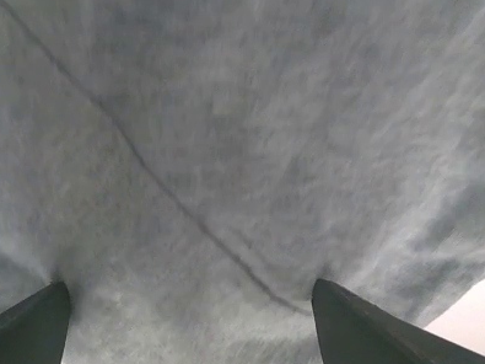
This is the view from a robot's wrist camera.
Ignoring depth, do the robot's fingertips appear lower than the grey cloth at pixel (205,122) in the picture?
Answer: yes
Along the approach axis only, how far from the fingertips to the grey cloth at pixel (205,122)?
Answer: 19 millimeters
